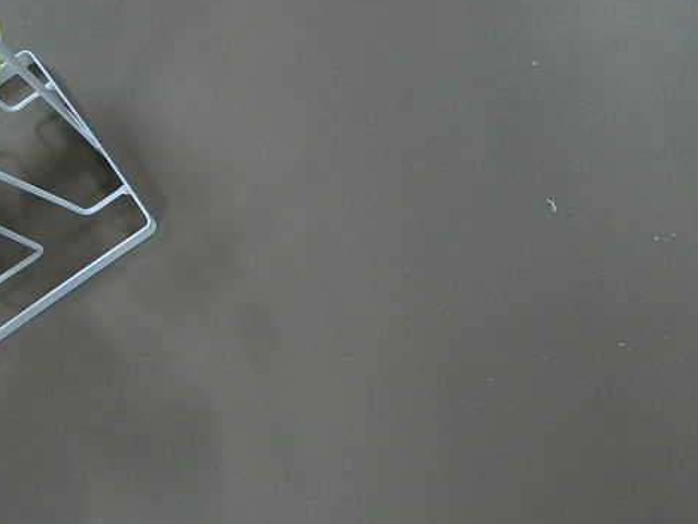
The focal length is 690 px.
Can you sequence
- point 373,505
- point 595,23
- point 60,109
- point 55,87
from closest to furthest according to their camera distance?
point 60,109
point 373,505
point 55,87
point 595,23

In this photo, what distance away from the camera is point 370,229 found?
39.4cm

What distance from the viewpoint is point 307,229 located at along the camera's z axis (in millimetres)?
393

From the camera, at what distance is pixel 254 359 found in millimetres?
380

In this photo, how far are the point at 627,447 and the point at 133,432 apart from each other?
0.26 metres

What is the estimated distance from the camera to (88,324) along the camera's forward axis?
0.38 metres

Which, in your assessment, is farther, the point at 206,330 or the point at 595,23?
the point at 595,23

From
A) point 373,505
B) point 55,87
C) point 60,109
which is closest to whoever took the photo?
point 60,109

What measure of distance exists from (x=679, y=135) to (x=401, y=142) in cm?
16.1

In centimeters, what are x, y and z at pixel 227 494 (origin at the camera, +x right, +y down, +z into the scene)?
(-6.4, 12.2, 36.8)

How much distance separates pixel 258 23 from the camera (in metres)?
0.41

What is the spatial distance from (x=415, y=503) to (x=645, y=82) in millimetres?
275

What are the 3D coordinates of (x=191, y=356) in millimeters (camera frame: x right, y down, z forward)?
(-86, 51, 379)

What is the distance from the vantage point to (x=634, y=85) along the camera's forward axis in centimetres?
41.3

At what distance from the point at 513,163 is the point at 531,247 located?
50 mm

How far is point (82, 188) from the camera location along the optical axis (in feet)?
1.29

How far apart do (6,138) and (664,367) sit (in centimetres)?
39.3

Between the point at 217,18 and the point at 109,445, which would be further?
the point at 217,18

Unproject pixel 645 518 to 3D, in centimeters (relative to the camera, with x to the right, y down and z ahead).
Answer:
(15.4, 13.3, 37.3)

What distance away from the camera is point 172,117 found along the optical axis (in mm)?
402

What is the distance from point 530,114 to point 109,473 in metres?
0.31

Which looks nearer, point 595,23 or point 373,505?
point 373,505

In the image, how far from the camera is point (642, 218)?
400 millimetres
